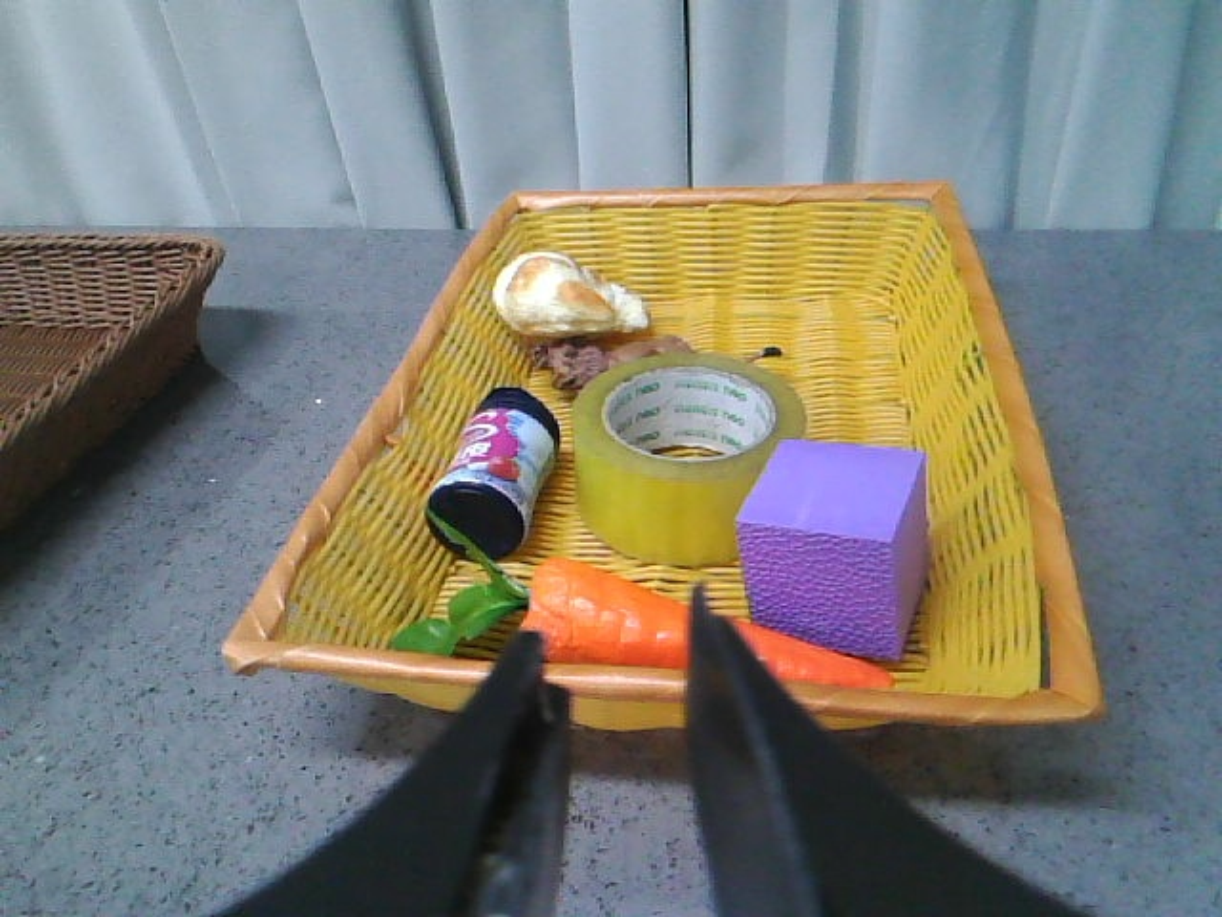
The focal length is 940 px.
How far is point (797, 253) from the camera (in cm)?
60.0
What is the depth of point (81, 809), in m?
0.36
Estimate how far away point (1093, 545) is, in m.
0.43
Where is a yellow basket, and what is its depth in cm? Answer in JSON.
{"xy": [860, 277], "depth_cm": 60.0}
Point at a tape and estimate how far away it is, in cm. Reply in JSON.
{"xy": [676, 430], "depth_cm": 49.5}
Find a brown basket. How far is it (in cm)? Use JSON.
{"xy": [100, 310], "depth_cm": 65.1}
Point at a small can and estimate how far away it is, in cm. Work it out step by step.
Pixel: (485, 495)
Opposite edges: (458, 447), (539, 489)
Span in pixels = √((539 - 458)² + (489 - 447)²) = 91 px
Actual span ≈ 4.3 cm
Depth = focal length · actual span / span in pixels = 940 · 4.3 / 91 = 44.4 cm
